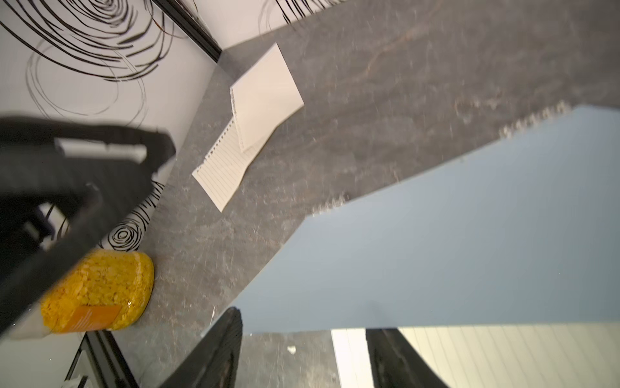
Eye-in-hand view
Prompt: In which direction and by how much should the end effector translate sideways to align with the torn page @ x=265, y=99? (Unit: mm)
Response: left: 77mm

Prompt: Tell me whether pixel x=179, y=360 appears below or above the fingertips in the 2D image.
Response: below

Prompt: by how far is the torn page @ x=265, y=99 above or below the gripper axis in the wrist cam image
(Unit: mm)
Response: up: 51mm

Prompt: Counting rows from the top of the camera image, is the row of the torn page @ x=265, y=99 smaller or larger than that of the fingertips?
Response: smaller

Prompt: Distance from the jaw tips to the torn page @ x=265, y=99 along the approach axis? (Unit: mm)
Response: about 395mm

